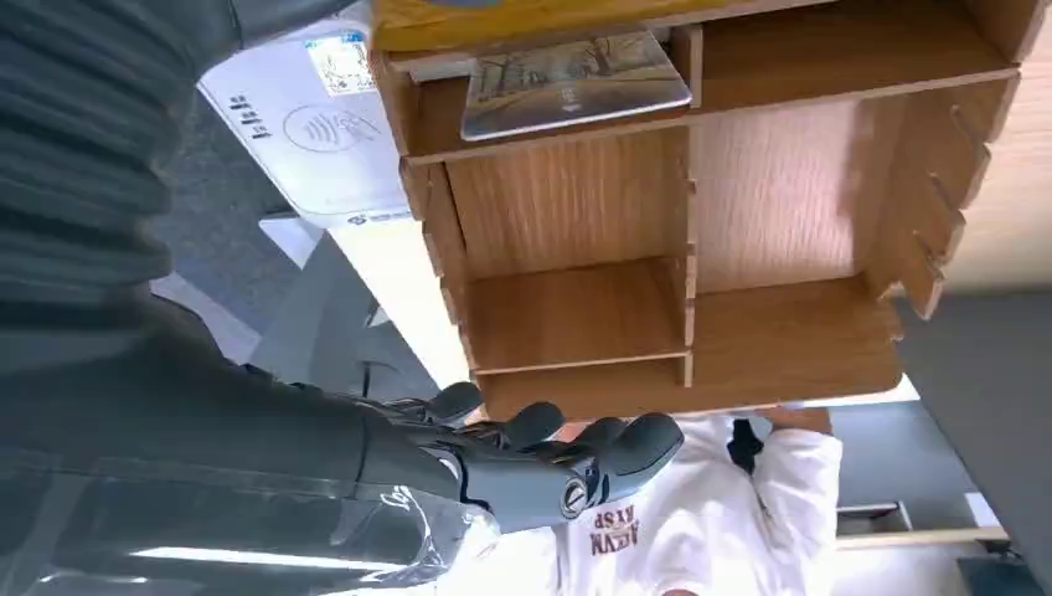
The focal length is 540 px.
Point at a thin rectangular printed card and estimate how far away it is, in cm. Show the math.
Location: (575, 83)
Opposite edges: (467, 100), (672, 64)
Apparent size = sqrt((672 - 467)^2 + (100 - 64)^2) = 208 px
Physical size: about 5.3 cm
Distance from the camera = focal length * physical size / apparent size = 540 * 5.3 / 208 = 13.8 cm
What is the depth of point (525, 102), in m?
0.133
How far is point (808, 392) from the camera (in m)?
0.242
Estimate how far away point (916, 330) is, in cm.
42.5
